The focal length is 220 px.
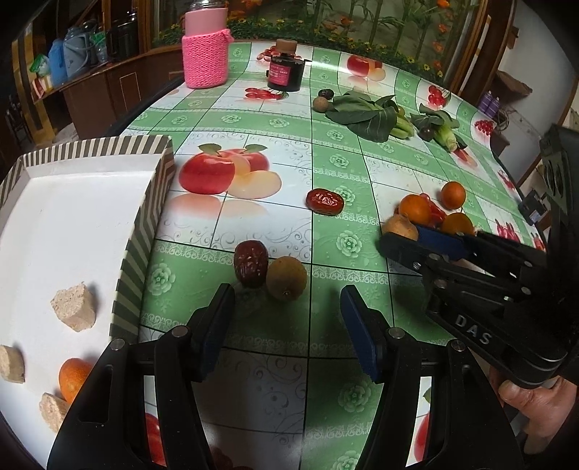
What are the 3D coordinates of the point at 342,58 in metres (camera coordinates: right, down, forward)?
(0.119, -0.387, 0.358)

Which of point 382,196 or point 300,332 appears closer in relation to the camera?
point 300,332

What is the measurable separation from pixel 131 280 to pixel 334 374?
12.3cm

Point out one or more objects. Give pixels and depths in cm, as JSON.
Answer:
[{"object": "striped tray", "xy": [145, 224], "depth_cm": 11.5}, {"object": "dark red date", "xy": [250, 264], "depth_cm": 12.3}]

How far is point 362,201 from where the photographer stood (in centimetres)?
18.5

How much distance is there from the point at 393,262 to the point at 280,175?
0.12 m

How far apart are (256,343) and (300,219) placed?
0.303ft

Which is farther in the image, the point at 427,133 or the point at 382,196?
the point at 427,133

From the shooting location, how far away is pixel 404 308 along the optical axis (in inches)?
5.32

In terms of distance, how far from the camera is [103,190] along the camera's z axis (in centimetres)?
14.3

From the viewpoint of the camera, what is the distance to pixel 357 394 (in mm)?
100

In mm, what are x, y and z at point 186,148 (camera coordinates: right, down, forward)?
(-101, -88, 196)

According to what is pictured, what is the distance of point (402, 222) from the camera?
148 mm

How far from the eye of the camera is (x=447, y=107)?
1.261ft

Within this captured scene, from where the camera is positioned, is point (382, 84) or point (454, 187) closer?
point (454, 187)

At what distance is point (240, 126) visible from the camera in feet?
0.75

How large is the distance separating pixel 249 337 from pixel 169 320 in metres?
0.05

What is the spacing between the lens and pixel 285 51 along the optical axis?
0.26 meters
